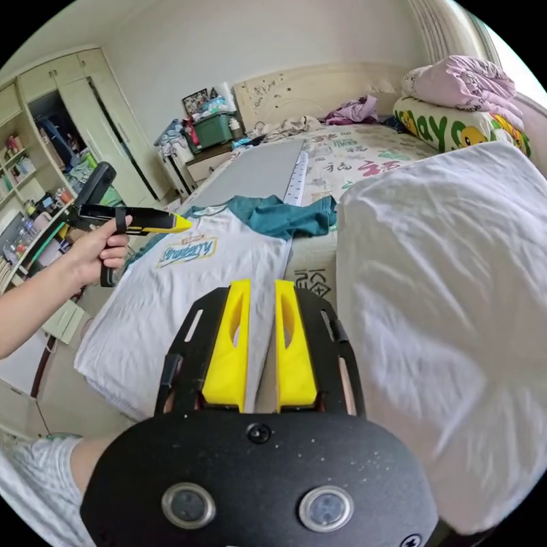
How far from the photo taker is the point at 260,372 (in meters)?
0.30

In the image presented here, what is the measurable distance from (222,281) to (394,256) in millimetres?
382

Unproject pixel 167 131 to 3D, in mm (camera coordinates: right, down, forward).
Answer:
(-1297, -1833, 1811)

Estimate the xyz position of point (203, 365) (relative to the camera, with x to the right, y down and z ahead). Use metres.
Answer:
(-0.027, 0.035, 0.065)

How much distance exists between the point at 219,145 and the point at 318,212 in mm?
2196

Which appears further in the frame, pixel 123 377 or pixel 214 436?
pixel 123 377

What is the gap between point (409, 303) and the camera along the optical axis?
152 millimetres

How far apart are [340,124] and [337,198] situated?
1.64m

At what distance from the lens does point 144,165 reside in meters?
2.30

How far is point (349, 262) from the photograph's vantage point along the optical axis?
257 millimetres

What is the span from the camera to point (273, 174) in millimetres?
886

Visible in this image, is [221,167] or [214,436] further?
[221,167]

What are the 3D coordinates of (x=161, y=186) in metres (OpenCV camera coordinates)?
(-1.837, -1.474, 2.675)

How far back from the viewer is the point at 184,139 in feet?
6.27

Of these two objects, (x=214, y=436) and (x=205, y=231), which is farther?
(x=205, y=231)

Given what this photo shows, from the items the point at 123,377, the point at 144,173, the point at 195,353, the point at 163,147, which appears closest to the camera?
the point at 195,353

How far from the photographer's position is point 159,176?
258.9 centimetres

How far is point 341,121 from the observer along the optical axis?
151.8 centimetres

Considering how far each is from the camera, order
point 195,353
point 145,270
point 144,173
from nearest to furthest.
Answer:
1. point 195,353
2. point 145,270
3. point 144,173

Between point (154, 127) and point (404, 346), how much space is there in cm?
357.8

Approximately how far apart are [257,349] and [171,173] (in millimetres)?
2662

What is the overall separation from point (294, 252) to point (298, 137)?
4.937 ft

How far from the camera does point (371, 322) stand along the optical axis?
16.8 centimetres
